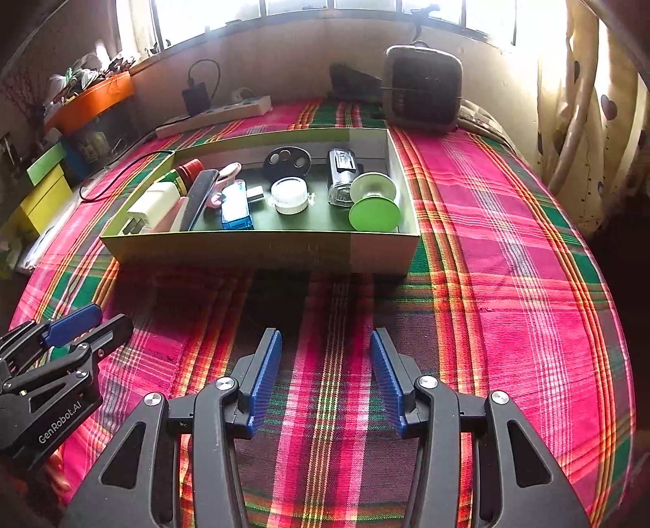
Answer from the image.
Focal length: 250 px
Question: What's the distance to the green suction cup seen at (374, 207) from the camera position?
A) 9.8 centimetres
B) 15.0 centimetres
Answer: B) 15.0 centimetres

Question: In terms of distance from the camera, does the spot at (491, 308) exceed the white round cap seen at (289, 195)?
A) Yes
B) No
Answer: B) No

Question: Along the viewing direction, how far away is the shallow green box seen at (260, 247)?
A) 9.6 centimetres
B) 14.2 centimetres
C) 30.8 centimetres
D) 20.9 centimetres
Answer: B) 14.2 centimetres

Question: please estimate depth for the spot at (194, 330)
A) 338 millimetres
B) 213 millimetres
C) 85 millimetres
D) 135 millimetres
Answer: D) 135 millimetres

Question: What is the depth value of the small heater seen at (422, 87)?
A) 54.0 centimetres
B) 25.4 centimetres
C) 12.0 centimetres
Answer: B) 25.4 centimetres

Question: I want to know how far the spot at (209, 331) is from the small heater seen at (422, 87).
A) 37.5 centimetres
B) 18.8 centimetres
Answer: A) 37.5 centimetres

